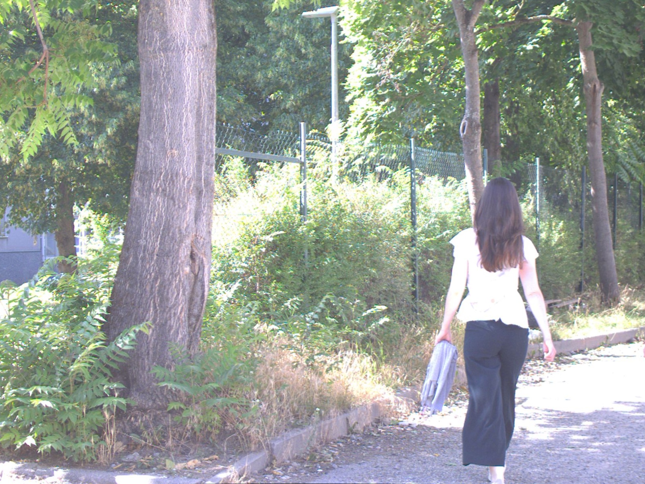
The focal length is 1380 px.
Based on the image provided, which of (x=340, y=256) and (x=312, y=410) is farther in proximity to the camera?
(x=340, y=256)

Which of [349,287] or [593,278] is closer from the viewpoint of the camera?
[349,287]

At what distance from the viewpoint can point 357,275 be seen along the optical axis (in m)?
12.1

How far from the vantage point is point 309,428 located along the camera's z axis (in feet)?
27.7

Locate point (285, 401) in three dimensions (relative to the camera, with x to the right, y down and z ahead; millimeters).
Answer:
(-232, 986, 8596)

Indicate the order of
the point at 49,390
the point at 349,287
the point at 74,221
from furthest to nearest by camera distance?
the point at 74,221 → the point at 349,287 → the point at 49,390

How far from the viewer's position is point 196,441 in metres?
7.93

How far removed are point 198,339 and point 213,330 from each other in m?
1.39

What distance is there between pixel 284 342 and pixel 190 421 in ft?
7.95

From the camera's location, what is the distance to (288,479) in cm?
773

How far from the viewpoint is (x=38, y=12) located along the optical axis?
10134 millimetres

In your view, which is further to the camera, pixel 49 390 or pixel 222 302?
pixel 222 302

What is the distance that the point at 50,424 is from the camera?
7.81m

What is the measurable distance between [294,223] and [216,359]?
332cm

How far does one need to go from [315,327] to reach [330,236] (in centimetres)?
229

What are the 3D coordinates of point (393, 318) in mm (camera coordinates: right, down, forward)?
(664, 708, 12942)

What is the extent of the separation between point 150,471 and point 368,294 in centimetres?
436

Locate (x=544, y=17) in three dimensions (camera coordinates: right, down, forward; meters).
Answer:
(3.33, -3.34, 20.82)

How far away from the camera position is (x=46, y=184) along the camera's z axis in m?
23.3

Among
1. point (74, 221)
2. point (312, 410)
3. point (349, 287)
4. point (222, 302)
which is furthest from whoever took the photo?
point (74, 221)

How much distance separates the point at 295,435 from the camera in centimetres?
827

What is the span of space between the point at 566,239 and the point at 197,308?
10797 mm

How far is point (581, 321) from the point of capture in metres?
15.8
